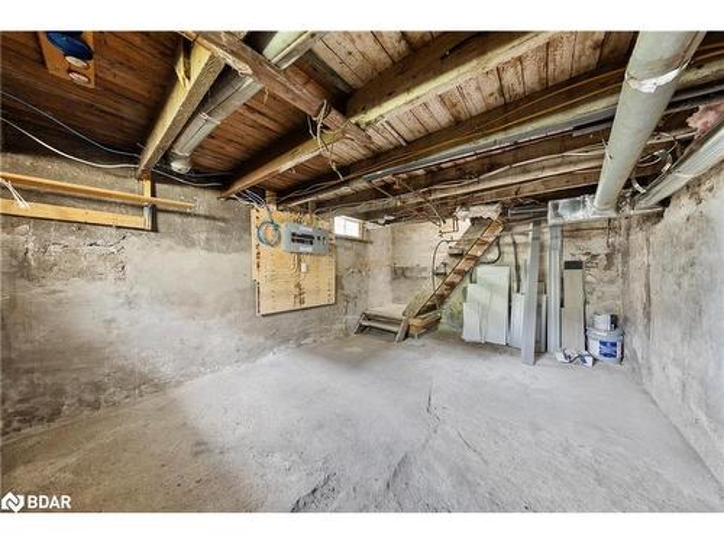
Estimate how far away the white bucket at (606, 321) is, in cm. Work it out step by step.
Opposite edges: (592, 321), (618, 321)
Actual size ~ 31.2 cm
Apparent size = 618 - 592 = 26 px
Focal length ~ 250 px
Depth = focal length * actual size / apparent size = 250 * 31.2 / 26 = 300.0 cm
